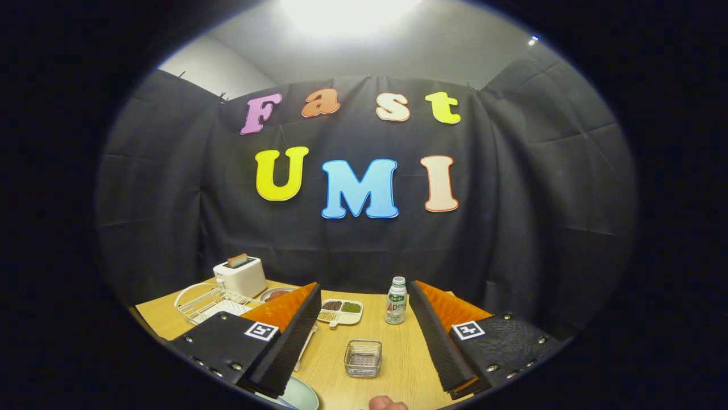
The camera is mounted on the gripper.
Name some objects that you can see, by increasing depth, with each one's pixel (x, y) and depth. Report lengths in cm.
- white aluminum bottle: [396, 302], 47.9 cm
- white divided tray: [338, 317], 52.1 cm
- white toaster: [248, 279], 55.4 cm
- purple letter: [261, 107], 81.1 cm
- yellow letter: [441, 101], 82.2 cm
- yellow letter: [265, 185], 83.0 cm
- yellow letter: [392, 107], 83.1 cm
- blue letter: [376, 184], 83.1 cm

